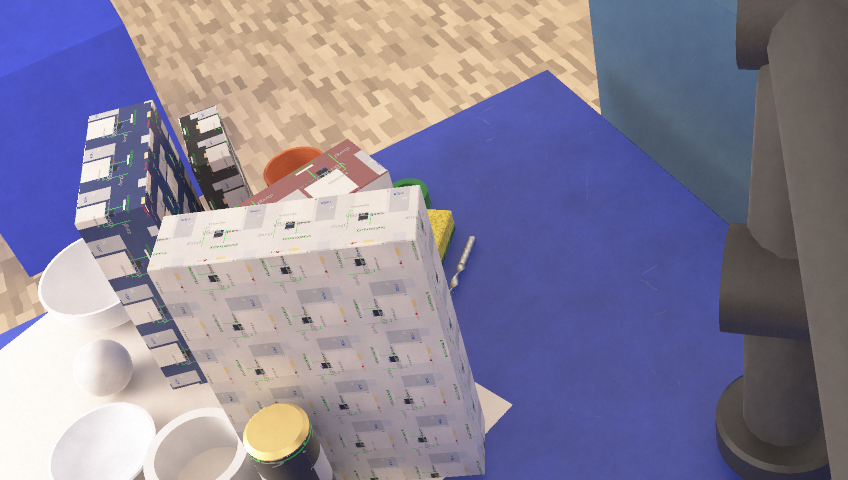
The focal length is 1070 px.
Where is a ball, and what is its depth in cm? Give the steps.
Pixel: (102, 368)
Edge pixels: (73, 368), (132, 368)
Size in the image = 132 − 73 = 59 px
True size ≈ 5.5 cm
Depth = focal length × true size ÷ size in the image = 1070 × 5.5 ÷ 59 = 99.7 cm
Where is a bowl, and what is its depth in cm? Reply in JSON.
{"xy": [103, 444], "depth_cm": 101.6}
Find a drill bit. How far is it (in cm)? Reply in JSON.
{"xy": [462, 263], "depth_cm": 108.4}
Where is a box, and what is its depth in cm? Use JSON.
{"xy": [130, 219], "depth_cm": 89.8}
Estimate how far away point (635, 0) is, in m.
1.179
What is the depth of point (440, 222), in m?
1.106
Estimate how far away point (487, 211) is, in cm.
114.4
